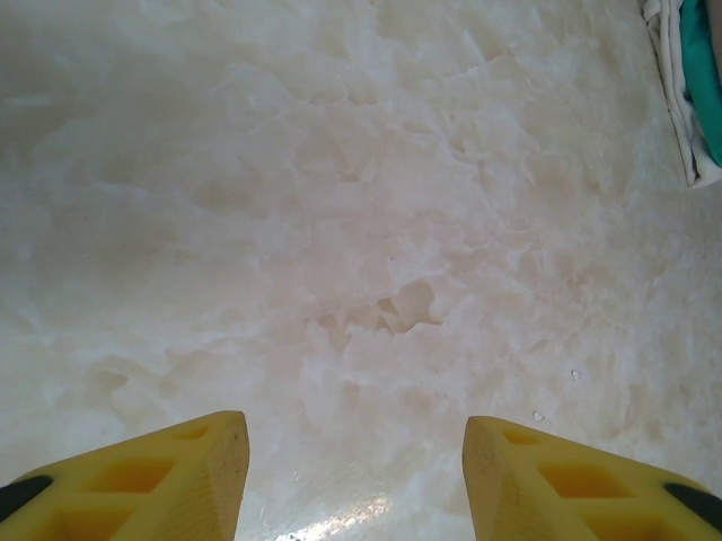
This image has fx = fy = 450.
the point at [122, 292] depth estimate (cm) = 17.2
the point at [122, 292]–the point at [609, 321] distance (cm) = 34.5
depth offset the point at [564, 410] relative to the point at [295, 424] (cm) = 10.5
the point at [609, 321] or the point at [392, 265] farther away = point at [609, 321]
the point at [560, 278] depth (from camera) (cm) = 32.1
depth reading for the point at [142, 238] (cm) = 17.8
